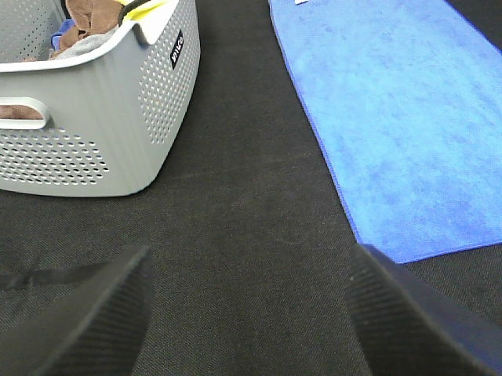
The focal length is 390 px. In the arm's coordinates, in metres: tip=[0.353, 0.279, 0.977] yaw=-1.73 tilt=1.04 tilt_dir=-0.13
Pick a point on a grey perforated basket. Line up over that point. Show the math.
Grey perforated basket: at (118, 117)
Going straight down, the gripper lands: below the picture
Error right in the picture ≈ -0.130 m
Error up in the picture ≈ 0.223 m
Picture right, in the arm's axes = (cos(yaw), sin(yaw)) = (cos(-1.73), sin(-1.73)) = (-0.159, -0.987)
Picture up, in the arm's axes = (-sin(yaw), cos(yaw)) = (0.987, -0.159)
Move = error right × picture right + error up × picture up = -0.130 × (-0.159, -0.987) + 0.223 × (0.987, -0.159) = (0.241, 0.093) m
Goal = tip + move = (0.353, 0.279) + (0.241, 0.093) = (0.594, 0.372) m
Length of the move = √(0.241² + 0.093²) = 0.258 m
Lined up before moving (within 0.02 m)? 0.258 ≥ 0.02, so no
